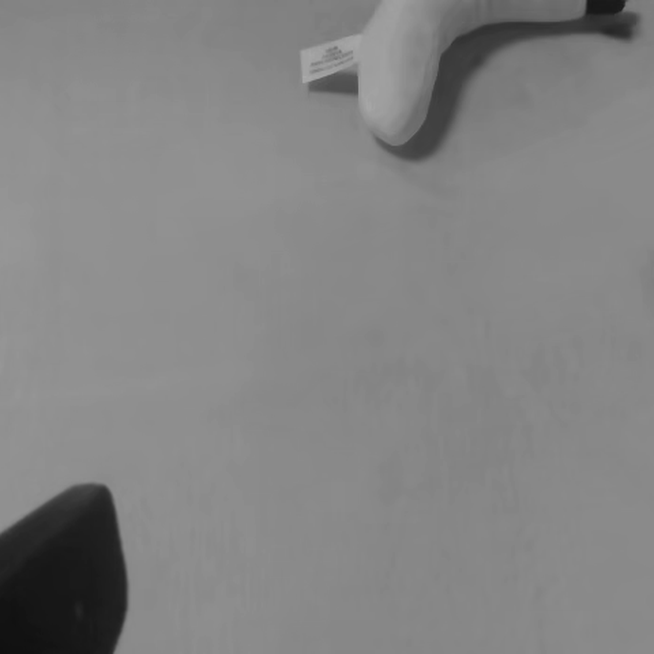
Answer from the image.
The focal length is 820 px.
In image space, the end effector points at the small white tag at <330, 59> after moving up.
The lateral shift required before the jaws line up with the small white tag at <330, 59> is 56 mm to the left.
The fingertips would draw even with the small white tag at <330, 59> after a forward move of 400 mm.
